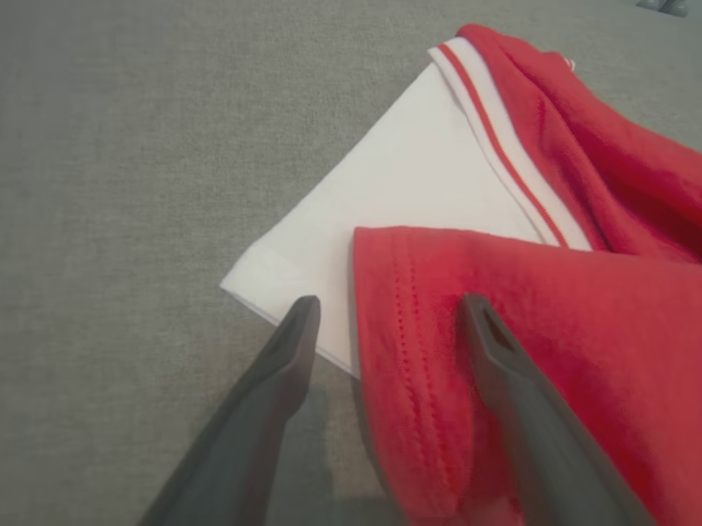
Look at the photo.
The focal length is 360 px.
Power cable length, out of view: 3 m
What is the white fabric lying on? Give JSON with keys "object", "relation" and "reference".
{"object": "white fabric", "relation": "on", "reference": "grey surface"}

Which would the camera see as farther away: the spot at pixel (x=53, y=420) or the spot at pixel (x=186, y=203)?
The spot at pixel (x=186, y=203).

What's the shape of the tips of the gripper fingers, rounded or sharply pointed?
The fingertips are narrow with rounded ends.

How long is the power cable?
The power cable is 3 m long.

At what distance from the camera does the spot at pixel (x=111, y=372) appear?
10.6 cm.

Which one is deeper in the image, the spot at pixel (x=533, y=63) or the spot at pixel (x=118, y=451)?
The spot at pixel (x=533, y=63).

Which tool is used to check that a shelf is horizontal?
A spirit level

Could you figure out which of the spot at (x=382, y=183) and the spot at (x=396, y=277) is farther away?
The spot at (x=382, y=183).

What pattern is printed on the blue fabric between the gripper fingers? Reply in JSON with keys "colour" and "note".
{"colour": "red", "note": "The fabric between the fingers is red, not blue, and it's plain apart from stitching."}

